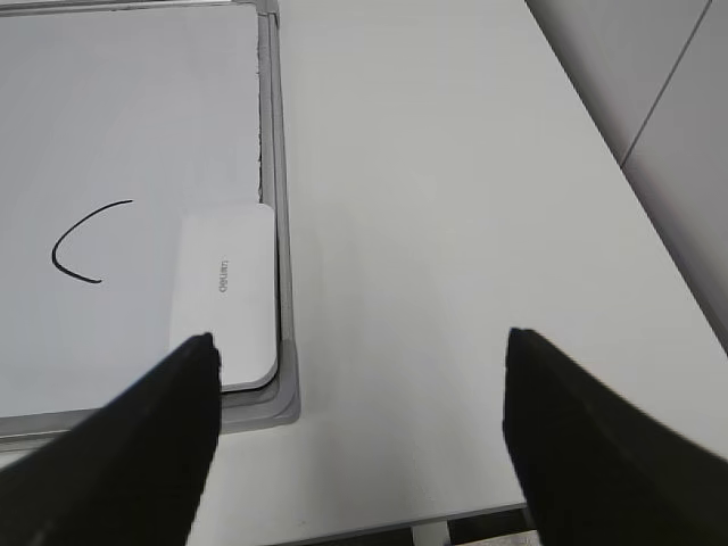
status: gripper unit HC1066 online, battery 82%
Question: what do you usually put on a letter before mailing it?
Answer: A postage stamp

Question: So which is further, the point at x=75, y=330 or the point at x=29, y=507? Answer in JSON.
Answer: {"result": "point at x=75, y=330"}

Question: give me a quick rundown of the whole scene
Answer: A grey-framed whiteboard lies on the left side of a white table, with a curved black line drawn on it and a white block resting near its right edge. The rest of the tabletop is bare. Two dark, blurry gripper fingers show at the bottom of the view.

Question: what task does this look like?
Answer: Probably wiping a whiteboard clean

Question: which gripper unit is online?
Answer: Gripper unit HC1066 is online.

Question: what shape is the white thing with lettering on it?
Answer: It's a flat rectangle with rounded corners.

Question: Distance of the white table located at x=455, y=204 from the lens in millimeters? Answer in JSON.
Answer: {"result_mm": 428}

